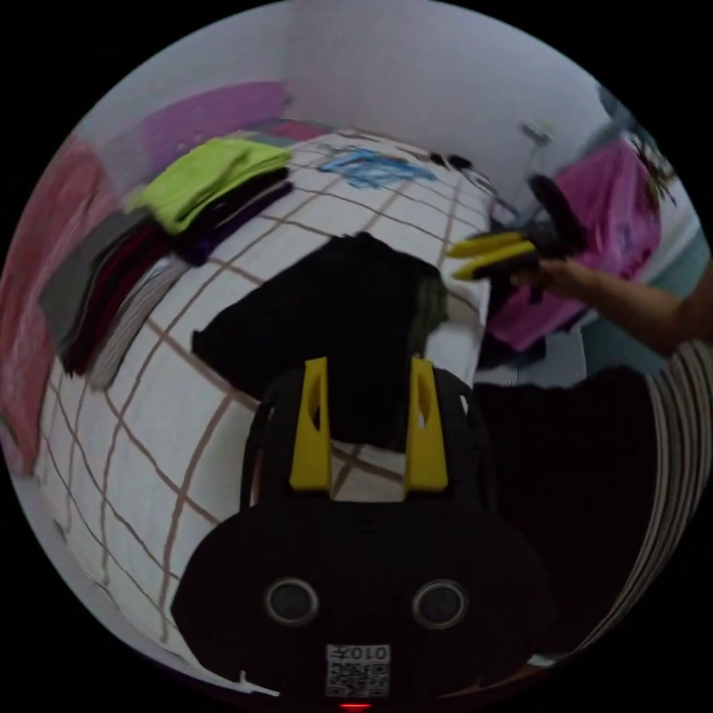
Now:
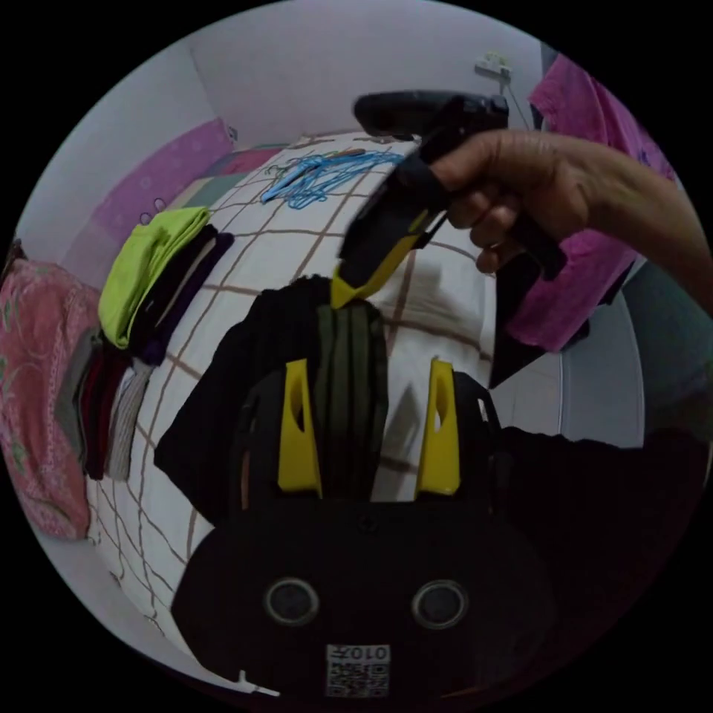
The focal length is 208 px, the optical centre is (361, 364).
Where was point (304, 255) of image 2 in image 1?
[365, 222]
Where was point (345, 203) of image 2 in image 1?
[396, 198]
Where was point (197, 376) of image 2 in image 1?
[258, 281]
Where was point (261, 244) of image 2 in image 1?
[325, 202]
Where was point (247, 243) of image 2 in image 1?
[309, 197]
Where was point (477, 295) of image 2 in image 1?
[480, 287]
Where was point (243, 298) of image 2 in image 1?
[312, 234]
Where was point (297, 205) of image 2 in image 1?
[354, 184]
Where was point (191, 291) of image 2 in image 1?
[249, 215]
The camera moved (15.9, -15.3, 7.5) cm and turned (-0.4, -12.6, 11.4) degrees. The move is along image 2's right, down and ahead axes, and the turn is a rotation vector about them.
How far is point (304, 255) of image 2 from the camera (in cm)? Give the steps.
Match in image 1: (365, 222)
Lens distortion: too large to triangulate
Depth by eye ≈ 38.8 cm
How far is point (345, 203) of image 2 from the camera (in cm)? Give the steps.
Match in image 1: (396, 198)
Lens distortion: too large to triangulate
Depth by eye ≈ 44.6 cm
